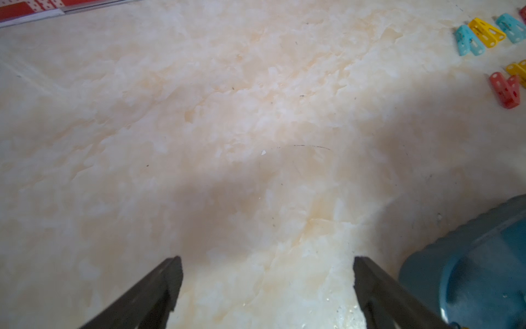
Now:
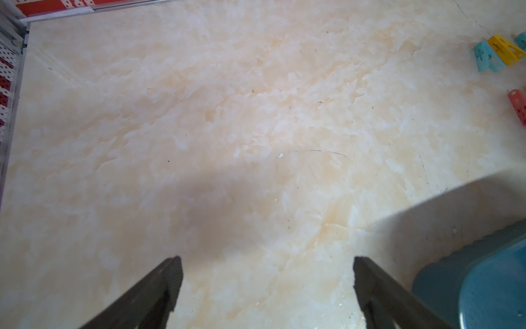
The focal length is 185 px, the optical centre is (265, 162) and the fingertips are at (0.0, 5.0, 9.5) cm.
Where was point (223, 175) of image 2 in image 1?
[205, 176]
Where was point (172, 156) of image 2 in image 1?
[151, 160]
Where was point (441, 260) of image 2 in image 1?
[426, 247]
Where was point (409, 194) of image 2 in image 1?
[393, 184]
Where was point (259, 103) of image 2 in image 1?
[239, 100]
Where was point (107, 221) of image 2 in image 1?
[86, 231]
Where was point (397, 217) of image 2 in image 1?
[382, 207]
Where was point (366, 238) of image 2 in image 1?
[352, 230]
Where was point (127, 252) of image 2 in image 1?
[108, 262]
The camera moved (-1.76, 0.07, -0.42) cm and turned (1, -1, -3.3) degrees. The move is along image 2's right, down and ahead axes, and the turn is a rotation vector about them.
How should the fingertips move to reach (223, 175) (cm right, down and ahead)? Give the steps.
Same point in image 1: (205, 176)
Lens distortion: small
Corrected for the turn = (205, 176) rotated by (-1, 1, 3.3) degrees = (208, 176)
Shift in x = 208 - 223 = -15 px
Pixels from centre = 208 - 265 = -57 px
Depth = (focal length * move right - pixels from centre * move ahead) / shift = (185 * (-1.76) - (-57) * (-0.42)) / (-15) = (-325.6 - 23.94) / (-15) = -349.54 / (-15) = 23.3 cm
Right of the camera = (x - centre x) * depth / focal length = (223 - 265) * 23.3 / 185 = -5.3 cm
Down from the camera = (y - centre y) * depth / focal length = (175 - 162) * 23.3 / 185 = 1.6 cm
Offset = (right, down, depth) - fingertips = (-5.3, 1.6, 23.3) - (0.0, 5.0, 9.5) = (-5.3, -3.4, 13.8) cm
Between the fingers? no
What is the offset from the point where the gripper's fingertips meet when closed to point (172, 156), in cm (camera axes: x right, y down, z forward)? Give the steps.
Same point in image 1: (151, 160)
Lens distortion: small
Corrected for the turn = (151, 160) rotated by (-1, 1, 3.3) degrees = (156, 157)
Shift in x = 156 - 172 = -16 px
Pixels from centre = 156 - 265 = -109 px
Depth = (focal length * move right - pixels from centre * move ahead) / shift = (185 * (-1.76) - (-109) * (-0.42)) / (-16) = (-325.6 - 45.78) / (-16) = -371.38 / (-16) = 23.2 cm
Right of the camera = (x - centre x) * depth / focal length = (172 - 265) * 23.2 / 185 = -11.7 cm
Down from the camera = (y - centre y) * depth / focal length = (156 - 162) * 23.2 / 185 = -0.8 cm
Offset = (right, down, depth) - fingertips = (-11.7, -0.8, 23.2) - (0.0, 5.0, 9.5) = (-11.7, -5.8, 13.7) cm
Between the fingers? no
